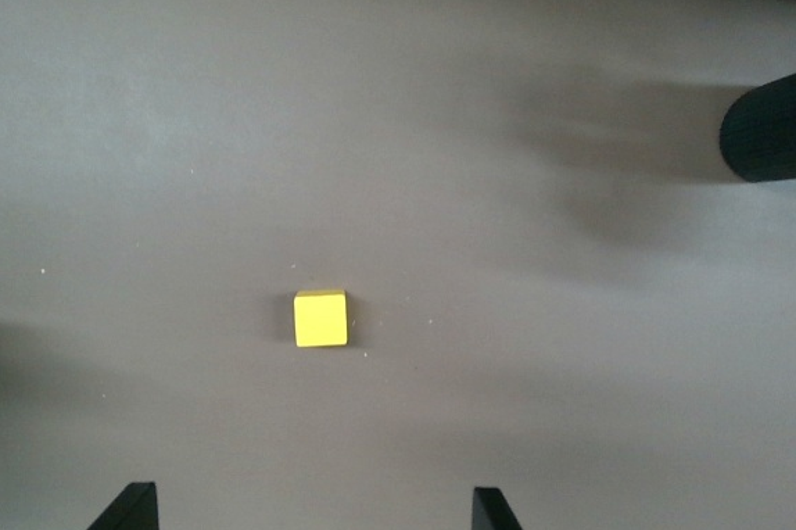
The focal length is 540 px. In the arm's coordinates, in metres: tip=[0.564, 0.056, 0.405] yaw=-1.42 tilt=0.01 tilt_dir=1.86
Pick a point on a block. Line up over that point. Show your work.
Block: at (322, 318)
Spot straight below the gripper: (344, 323)
Error right in the image ≈ -0.022 m
Error up in the image ≈ 0.004 m
Image right, in the arm's axes = (cos(yaw), sin(yaw)) = (cos(-1.42), sin(-1.42)) = (0.150, -0.989)
Image up, in the arm's axes = (-sin(yaw), cos(yaw)) = (0.989, 0.150)
Move = error right · image right + error up · image up = -0.022 · (0.150, -0.989) + 0.004 · (0.989, 0.150) = (0.001, 0.022) m
Target = tip + move = (0.564, 0.056) + (0.001, 0.022) = (0.565, 0.078) m
Distance to move = √(0.001² + 0.022²) = 0.022 m
Lined up already (within 0.02 m)? 0.022 ≥ 0.02, so no
